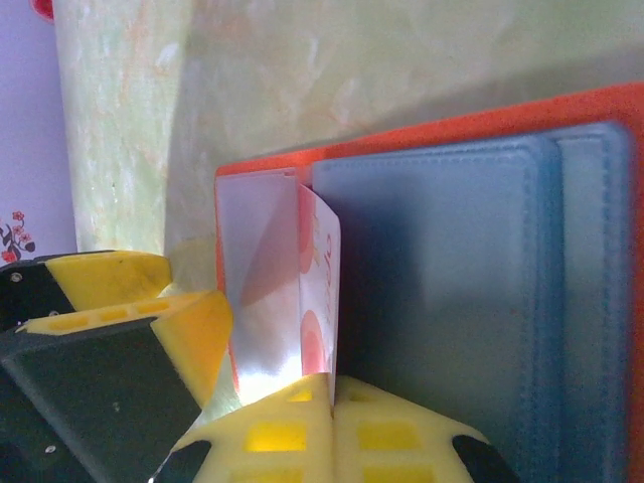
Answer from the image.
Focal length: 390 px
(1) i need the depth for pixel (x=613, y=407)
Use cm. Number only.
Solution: 6.0
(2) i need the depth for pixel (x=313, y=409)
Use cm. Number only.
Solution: 7.4
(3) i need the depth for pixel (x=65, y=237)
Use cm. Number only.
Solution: 53.4
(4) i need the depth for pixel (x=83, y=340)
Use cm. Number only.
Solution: 10.6
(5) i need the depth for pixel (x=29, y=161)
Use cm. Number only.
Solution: 47.7
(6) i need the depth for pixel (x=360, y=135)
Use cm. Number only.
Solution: 10.1
